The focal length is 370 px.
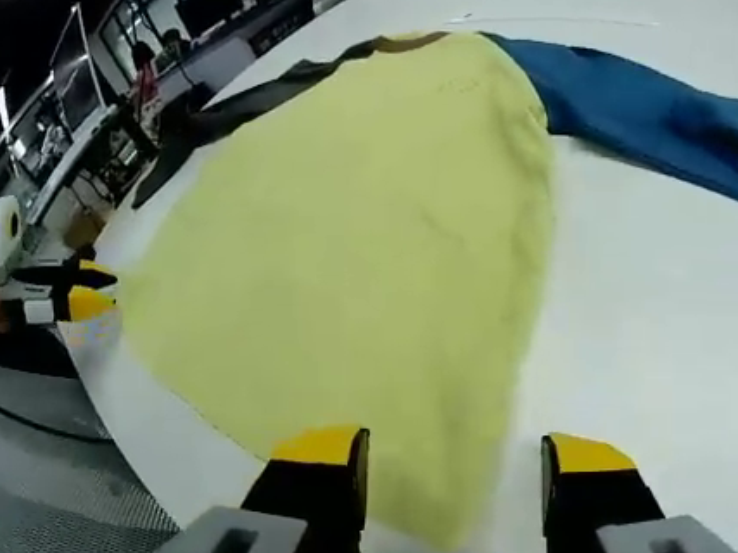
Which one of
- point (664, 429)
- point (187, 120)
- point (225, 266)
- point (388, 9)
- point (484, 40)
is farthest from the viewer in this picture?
point (388, 9)

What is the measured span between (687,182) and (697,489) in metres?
0.162

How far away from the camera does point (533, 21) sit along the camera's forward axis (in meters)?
0.320

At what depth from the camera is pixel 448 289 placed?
0.541 feet

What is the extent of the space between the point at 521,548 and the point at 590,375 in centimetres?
7.3

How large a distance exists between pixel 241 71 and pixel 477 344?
7.654 feet

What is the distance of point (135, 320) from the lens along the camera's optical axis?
0.897 feet

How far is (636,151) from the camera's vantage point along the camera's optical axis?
0.160 metres

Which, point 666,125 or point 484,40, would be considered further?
point 484,40

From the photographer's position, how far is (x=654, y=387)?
0.103 meters

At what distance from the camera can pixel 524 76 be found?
223mm

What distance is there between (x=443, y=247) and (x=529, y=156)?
0.076m

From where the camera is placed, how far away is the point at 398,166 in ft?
0.758

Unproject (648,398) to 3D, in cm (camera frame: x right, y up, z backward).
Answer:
(10.3, -4.9, -10.2)

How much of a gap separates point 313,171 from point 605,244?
20.9 cm

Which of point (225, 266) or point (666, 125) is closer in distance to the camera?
point (666, 125)

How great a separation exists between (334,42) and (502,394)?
1.916 feet

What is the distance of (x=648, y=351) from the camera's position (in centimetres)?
11.1

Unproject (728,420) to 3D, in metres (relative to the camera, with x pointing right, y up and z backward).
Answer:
(0.132, -0.059, -0.079)

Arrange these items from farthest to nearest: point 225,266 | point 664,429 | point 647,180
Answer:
1. point 225,266
2. point 647,180
3. point 664,429

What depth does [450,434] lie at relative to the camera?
0.425 ft

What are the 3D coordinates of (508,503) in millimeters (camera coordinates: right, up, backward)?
(46, -84, -107)

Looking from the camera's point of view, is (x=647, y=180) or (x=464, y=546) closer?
(x=464, y=546)
